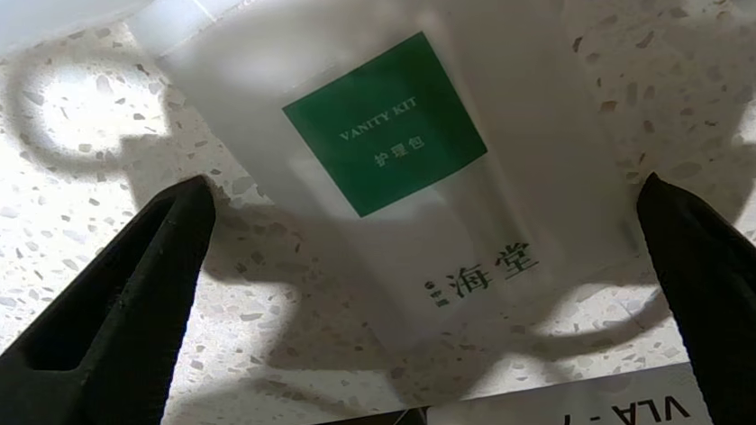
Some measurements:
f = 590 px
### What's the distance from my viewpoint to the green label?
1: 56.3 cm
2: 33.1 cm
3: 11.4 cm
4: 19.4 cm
3: 11.4 cm

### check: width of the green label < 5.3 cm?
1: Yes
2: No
1: Yes

